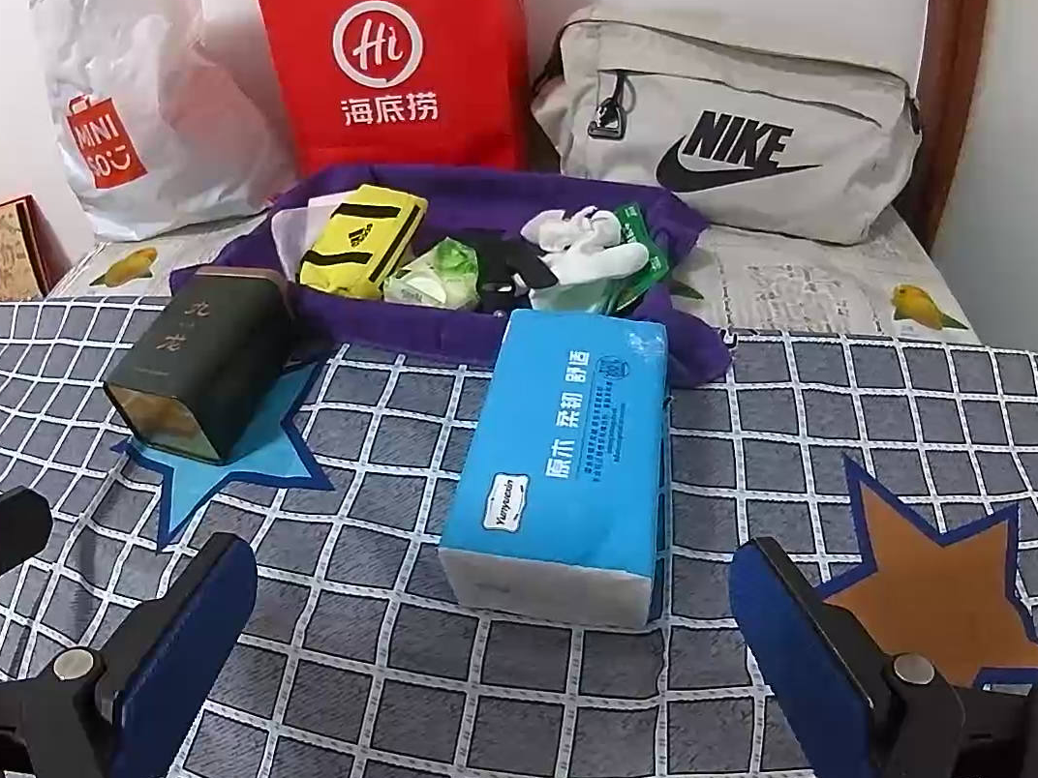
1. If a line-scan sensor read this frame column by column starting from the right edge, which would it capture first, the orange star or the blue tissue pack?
The orange star.
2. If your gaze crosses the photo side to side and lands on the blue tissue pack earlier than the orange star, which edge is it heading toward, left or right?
Right.
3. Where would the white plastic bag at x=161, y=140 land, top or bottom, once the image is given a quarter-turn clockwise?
Top.
